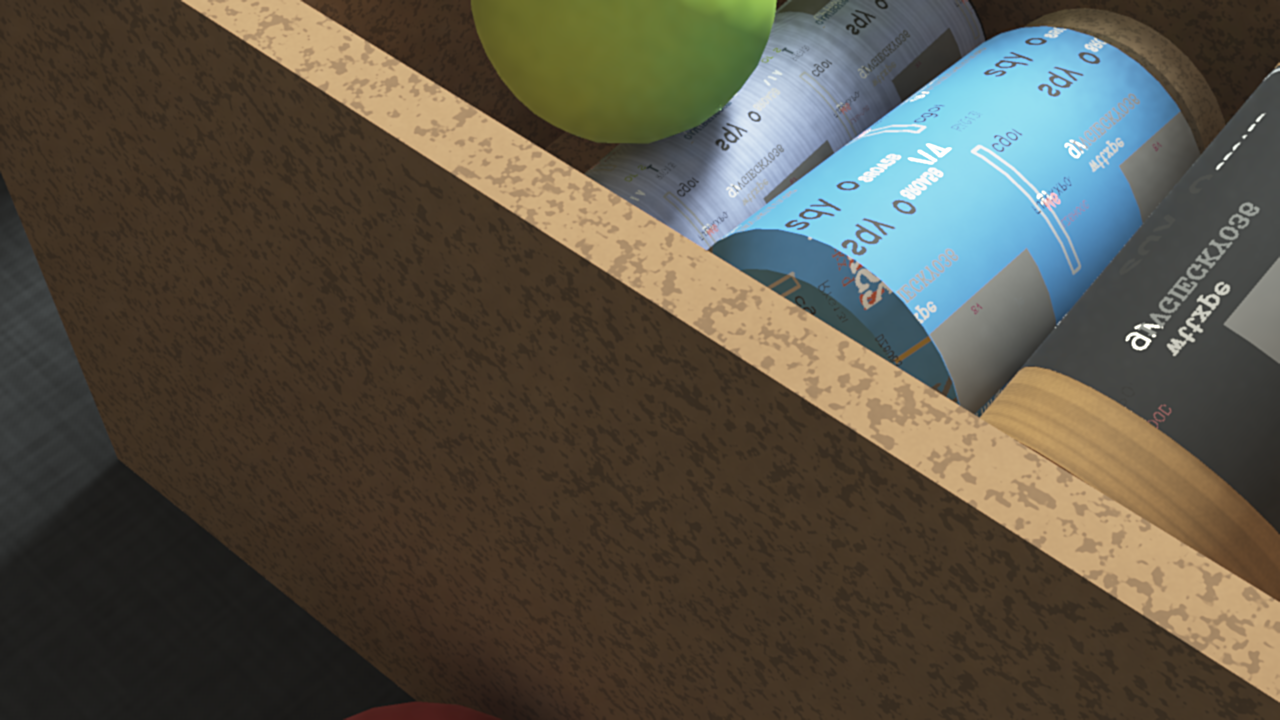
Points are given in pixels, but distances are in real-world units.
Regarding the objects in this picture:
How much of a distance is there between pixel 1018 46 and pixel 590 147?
0.196m

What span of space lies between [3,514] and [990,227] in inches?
11.40

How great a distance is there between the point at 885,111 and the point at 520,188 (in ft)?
0.693

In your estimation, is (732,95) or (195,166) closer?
(195,166)

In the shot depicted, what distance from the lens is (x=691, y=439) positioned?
29.0cm

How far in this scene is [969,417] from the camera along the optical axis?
0.844 ft

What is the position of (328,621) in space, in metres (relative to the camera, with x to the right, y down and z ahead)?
(-0.081, 0.068, 0.487)

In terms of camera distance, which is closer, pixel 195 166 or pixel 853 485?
pixel 853 485

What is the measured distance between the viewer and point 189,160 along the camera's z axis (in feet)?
1.166

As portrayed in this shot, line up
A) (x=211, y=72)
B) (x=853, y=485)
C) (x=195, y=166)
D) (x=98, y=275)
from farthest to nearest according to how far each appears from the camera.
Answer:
(x=98, y=275) > (x=195, y=166) > (x=211, y=72) > (x=853, y=485)

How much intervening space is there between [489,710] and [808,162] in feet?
0.505

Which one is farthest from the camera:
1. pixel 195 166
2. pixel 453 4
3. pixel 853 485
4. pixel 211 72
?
pixel 453 4

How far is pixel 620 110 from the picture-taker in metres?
0.425

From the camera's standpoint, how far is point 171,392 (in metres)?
0.454

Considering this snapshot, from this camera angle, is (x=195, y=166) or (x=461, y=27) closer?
(x=195, y=166)

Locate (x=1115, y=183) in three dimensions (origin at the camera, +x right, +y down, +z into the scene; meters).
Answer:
(0.103, -0.038, 0.404)

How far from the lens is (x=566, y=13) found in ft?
1.352

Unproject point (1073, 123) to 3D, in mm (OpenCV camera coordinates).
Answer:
(94, -51, 406)

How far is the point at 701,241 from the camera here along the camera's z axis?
0.444 meters

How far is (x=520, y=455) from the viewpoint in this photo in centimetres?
33.7

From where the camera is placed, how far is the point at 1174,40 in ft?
1.656

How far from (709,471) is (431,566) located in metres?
0.130

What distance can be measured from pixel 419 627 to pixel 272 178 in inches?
5.58
